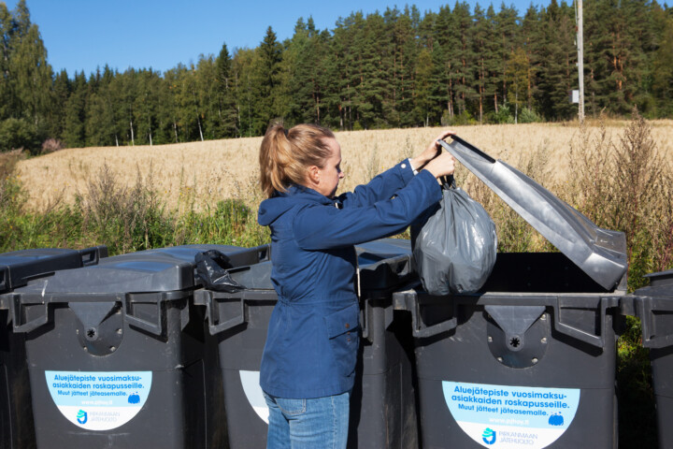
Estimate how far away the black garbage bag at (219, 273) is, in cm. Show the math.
Edges: (210, 249), (232, 292)
True size ≈ 25.8 cm
Size in pixels = sqrt((232 - 210)^2 + (292 - 249)^2) = 48 px
Focal length ≈ 570 px
Distance from the camera = focal length * true size / size in pixels = 570 * 25.8 / 48 = 306.4 cm
